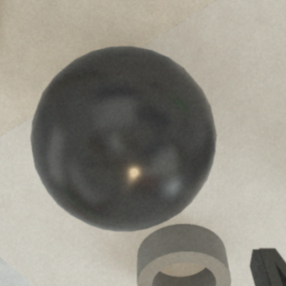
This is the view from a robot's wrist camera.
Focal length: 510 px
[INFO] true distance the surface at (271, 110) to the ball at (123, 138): 9.1 cm
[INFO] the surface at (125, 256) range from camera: 26.9 cm
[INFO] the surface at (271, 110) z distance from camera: 21.9 cm
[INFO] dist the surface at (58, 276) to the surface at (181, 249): 7.7 cm
